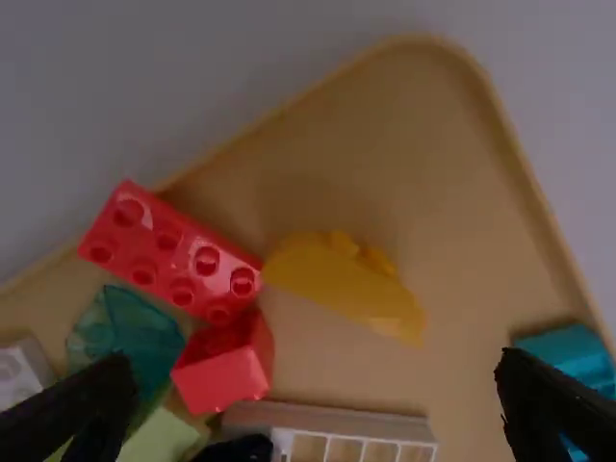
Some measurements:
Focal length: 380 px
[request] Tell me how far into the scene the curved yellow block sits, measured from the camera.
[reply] 0.135 m
